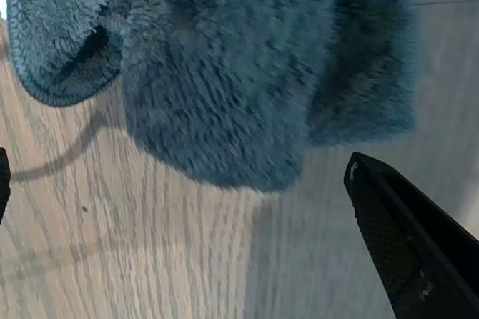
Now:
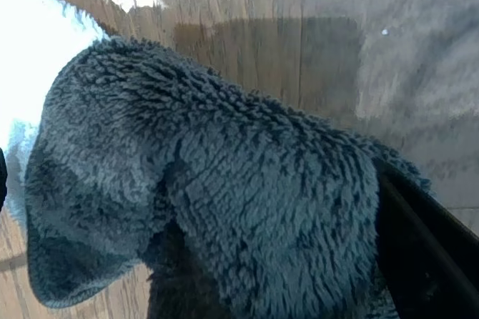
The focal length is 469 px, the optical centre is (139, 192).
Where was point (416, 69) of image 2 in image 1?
out of view
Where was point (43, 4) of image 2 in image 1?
out of view
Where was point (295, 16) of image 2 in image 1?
out of view
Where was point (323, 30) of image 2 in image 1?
out of view
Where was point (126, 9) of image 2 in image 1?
out of view
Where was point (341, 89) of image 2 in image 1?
out of view
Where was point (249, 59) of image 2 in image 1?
out of view
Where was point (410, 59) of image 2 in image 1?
out of view
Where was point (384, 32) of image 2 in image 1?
out of view
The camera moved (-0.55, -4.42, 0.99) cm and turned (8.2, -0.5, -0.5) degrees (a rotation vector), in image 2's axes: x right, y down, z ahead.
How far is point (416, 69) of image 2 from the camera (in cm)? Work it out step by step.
Match in image 1: out of view, so can't triangulate
Depth by eye ≈ 13.1 cm
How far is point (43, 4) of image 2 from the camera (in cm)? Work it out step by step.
Match in image 1: out of view, so can't triangulate
Depth by eye ≈ 12.9 cm
